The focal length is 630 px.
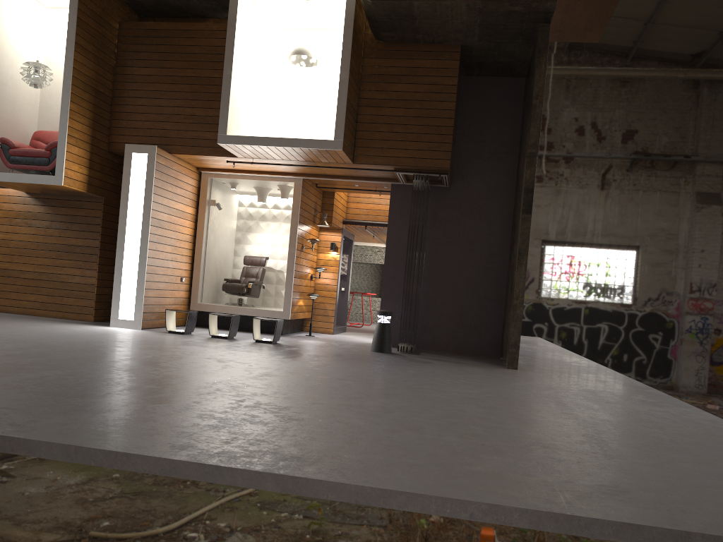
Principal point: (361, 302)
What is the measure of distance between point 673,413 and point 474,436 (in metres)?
3.08

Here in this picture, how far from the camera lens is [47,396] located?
14.4ft

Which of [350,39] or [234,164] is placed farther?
[234,164]

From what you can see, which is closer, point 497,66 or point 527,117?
point 527,117

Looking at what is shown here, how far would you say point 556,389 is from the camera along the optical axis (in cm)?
741

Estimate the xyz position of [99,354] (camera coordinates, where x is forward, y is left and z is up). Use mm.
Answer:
(6856, 2876, -574)

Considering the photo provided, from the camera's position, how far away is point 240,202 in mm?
13747

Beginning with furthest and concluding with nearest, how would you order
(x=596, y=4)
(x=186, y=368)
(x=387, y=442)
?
(x=596, y=4) → (x=186, y=368) → (x=387, y=442)

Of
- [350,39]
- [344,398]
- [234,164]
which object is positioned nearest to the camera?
[344,398]

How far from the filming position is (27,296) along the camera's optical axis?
1134cm

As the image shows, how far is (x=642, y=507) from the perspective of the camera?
304 centimetres

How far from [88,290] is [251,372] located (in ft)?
19.6

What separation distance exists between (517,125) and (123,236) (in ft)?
23.5

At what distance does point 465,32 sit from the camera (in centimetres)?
963

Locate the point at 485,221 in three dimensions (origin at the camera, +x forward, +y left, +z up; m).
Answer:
(11.39, -2.26, 1.48)

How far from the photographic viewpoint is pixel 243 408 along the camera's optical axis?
15.1 feet

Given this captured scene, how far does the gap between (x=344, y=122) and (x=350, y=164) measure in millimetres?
1115

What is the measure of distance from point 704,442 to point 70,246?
406 inches

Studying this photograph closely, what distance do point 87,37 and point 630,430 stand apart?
32.8 feet

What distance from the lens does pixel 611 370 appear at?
10633 millimetres

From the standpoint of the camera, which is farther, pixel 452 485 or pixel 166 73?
pixel 166 73

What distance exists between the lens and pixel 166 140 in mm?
10909

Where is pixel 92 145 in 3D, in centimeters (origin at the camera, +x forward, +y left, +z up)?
(1062, 458, 266)
